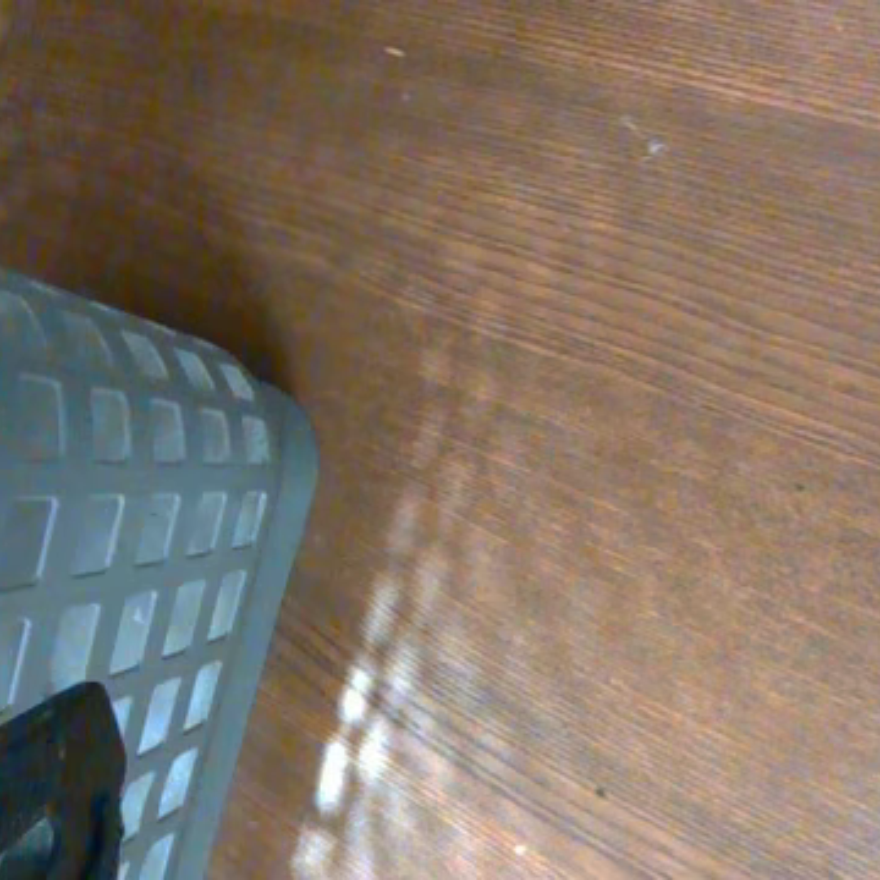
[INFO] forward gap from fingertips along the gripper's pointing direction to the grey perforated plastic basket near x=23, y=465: 10.3cm
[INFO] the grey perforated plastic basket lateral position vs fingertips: left 12.3cm
